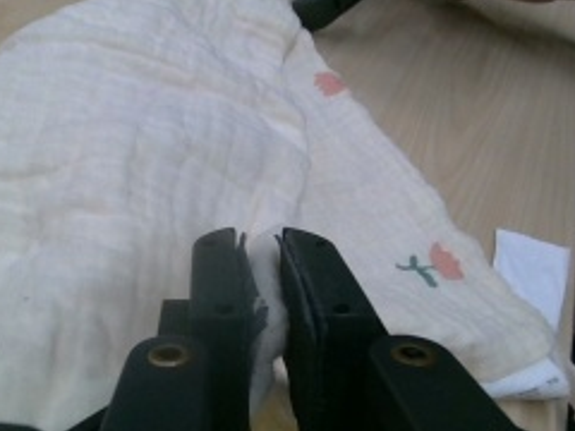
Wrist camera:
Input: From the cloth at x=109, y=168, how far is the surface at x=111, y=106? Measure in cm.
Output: Around 3 centimetres, point to point.
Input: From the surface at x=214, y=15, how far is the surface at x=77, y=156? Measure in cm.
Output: Around 11 centimetres, point to point.
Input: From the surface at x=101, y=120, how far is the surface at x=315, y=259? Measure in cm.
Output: Around 9 centimetres, point to point.
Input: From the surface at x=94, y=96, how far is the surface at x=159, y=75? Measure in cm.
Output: Around 3 centimetres, point to point.
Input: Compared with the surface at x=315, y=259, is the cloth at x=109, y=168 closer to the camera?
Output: No
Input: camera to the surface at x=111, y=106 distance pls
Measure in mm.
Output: I'd say 155 millimetres.
